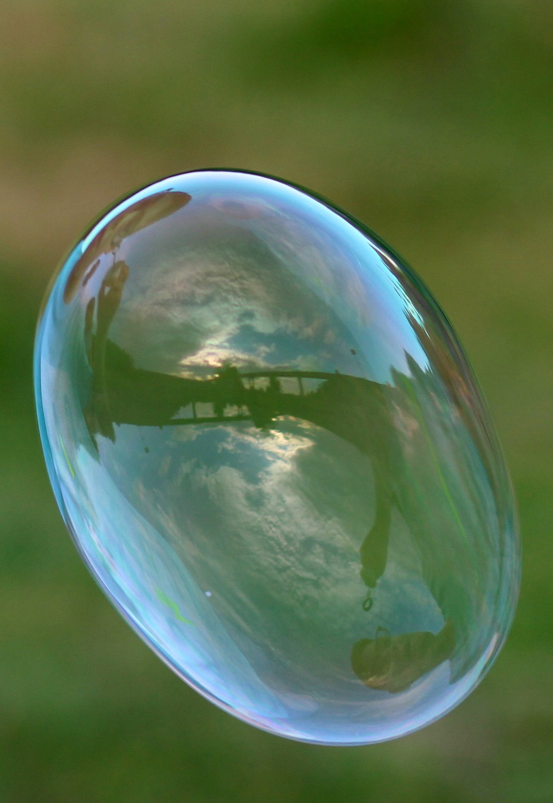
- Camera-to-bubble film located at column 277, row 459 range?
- 0.450 metres.
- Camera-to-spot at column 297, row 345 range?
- 0.447 metres.
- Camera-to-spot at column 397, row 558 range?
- 0.455 metres.
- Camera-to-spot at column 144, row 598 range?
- 0.478 metres.
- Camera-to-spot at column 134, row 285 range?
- 0.453 metres.
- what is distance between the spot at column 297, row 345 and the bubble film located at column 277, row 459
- 0.038 metres.
